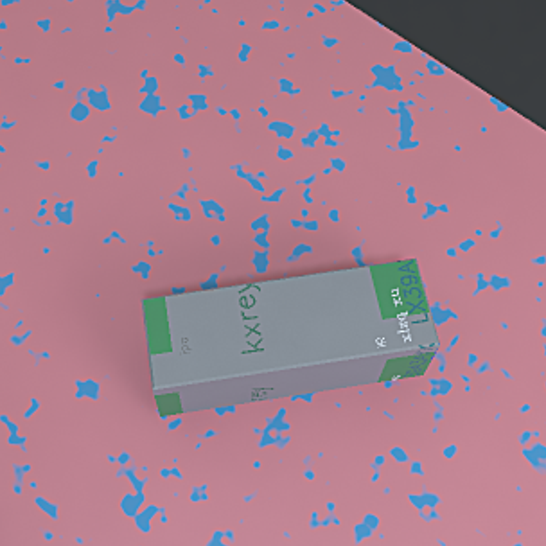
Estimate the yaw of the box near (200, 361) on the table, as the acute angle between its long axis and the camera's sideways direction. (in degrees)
around 10 deg
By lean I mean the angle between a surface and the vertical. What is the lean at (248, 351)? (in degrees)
around 90 deg
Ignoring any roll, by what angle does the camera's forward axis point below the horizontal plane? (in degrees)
around 65 deg
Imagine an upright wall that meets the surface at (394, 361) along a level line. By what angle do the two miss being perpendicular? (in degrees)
around 90 deg
